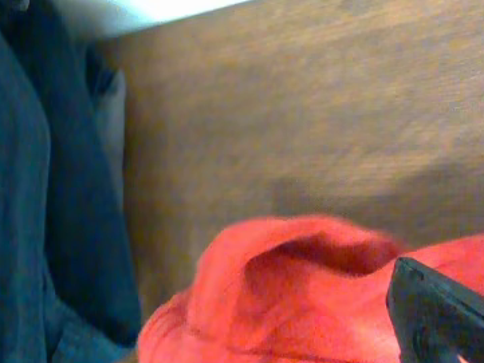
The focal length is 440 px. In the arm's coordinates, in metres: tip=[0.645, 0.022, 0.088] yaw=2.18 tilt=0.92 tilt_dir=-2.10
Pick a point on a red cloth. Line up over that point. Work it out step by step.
Red cloth: pixel (280, 308)
Spot straight below the gripper: (263, 286)
Gap right in the picture ~ 0.005 m
Gap up in the picture ~ -0.006 m
Picture right, in the arm's axes = (cos(yaw), sin(yaw)) = (cos(2.18), sin(2.18)) = (-0.572, 0.820)
Picture up, in the arm's axes = (-sin(yaw), cos(yaw)) = (-0.820, -0.572)
Move = gap right * picture right + gap up * picture up = 0.005 * (-0.572, 0.820) + (-0.006) * (-0.820, -0.572) = (0.002, 0.008) m
Goal = tip + move = (0.645, 0.022) + (0.002, 0.008) = (0.647, 0.030) m
Distance to move = sqrt(0.002**2 + 0.008**2) = 0.008 m
Lined up before moving (within 0.02 m)? 0.008 < 0.02, so yes
